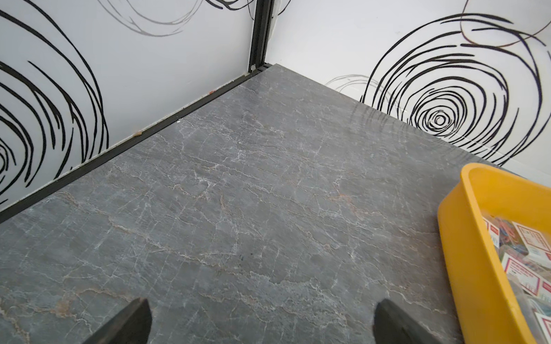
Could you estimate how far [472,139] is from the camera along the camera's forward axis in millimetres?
510

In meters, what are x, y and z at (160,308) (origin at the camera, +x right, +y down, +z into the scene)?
(-0.095, 0.106, 0.187)

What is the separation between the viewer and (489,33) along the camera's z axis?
429 millimetres

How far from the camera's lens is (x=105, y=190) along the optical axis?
0.246m

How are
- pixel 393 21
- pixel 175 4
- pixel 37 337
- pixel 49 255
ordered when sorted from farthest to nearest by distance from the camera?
pixel 393 21
pixel 175 4
pixel 49 255
pixel 37 337

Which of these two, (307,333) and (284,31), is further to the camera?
(284,31)

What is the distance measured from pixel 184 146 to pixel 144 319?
0.255 meters

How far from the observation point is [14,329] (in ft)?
0.515

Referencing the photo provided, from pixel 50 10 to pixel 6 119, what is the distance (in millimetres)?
114

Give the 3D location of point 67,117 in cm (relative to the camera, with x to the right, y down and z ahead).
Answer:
(-26.1, -6.3, 27.8)

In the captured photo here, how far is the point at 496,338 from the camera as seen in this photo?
191mm

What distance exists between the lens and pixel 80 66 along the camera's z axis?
0.269m

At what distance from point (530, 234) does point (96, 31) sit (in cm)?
58.3

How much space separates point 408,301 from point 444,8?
0.472m

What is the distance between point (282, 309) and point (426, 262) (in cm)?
18.5

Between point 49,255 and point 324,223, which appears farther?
point 324,223

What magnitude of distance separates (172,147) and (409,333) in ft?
1.008

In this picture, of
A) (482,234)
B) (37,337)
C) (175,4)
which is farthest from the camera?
(175,4)

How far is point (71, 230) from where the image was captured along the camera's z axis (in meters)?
0.210

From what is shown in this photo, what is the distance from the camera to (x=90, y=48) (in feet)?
0.887

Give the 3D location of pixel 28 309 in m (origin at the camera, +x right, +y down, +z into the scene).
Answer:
(-0.188, 0.098, 0.166)

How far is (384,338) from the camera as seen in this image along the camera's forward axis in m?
0.088

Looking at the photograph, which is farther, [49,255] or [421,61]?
[421,61]
